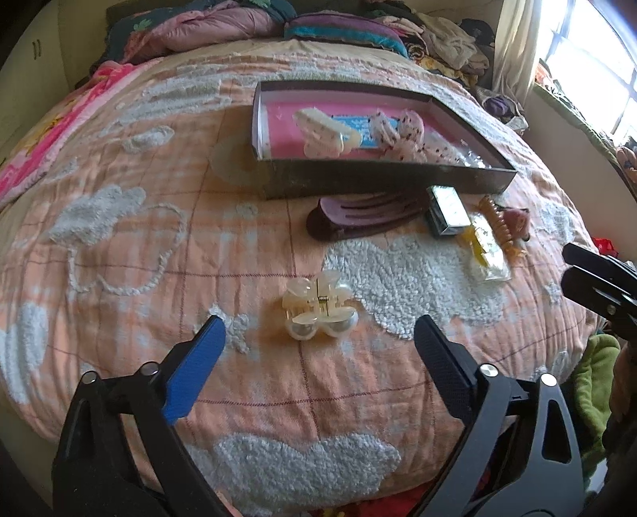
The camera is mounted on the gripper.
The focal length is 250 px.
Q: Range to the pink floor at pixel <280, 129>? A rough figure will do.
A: Approximately 0.27 m.
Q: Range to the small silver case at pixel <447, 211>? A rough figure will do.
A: Approximately 0.19 m.
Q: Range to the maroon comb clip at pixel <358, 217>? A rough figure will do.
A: Approximately 0.18 m.
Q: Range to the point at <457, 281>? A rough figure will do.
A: Approximately 0.18 m.
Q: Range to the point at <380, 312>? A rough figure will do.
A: Approximately 0.16 m.
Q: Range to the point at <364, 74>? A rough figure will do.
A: Approximately 0.48 m.
